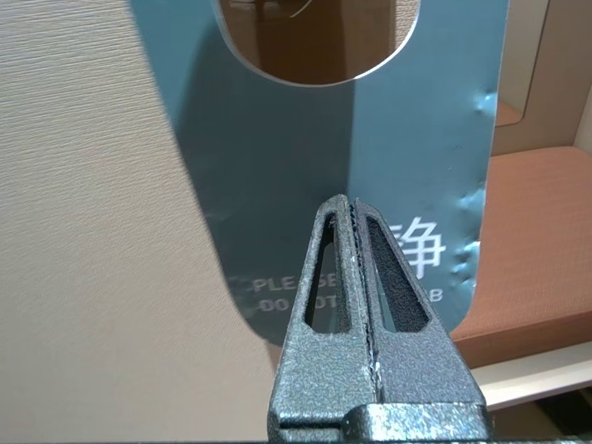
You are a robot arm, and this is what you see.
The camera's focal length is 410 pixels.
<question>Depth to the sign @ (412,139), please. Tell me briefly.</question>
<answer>Close to 114 mm.</answer>
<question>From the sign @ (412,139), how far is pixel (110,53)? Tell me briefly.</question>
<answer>Roughly 113 mm.</answer>
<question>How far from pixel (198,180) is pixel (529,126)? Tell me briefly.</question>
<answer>Approximately 965 mm.</answer>
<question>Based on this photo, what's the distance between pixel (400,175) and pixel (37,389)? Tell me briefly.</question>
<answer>I get 240 mm.</answer>
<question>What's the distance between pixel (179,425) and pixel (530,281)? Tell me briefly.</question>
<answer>Around 555 mm, point to point.</answer>
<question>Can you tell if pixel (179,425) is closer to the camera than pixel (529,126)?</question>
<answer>yes</answer>
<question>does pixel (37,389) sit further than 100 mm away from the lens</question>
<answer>yes</answer>
